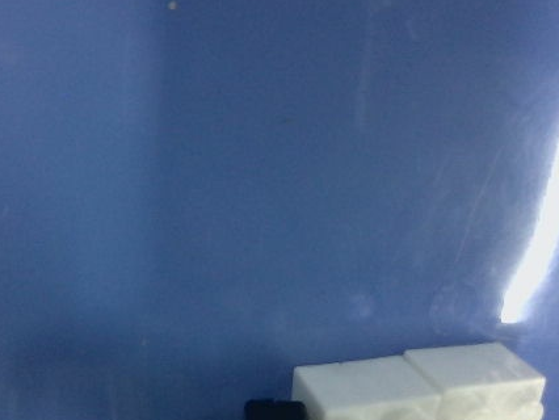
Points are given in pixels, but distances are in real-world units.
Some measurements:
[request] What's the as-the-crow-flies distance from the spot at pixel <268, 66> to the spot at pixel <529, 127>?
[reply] Roughly 0.074 m.
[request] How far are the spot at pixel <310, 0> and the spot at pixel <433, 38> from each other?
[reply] Roughly 0.033 m.
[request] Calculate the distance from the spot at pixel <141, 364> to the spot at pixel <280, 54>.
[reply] Roughly 0.079 m.
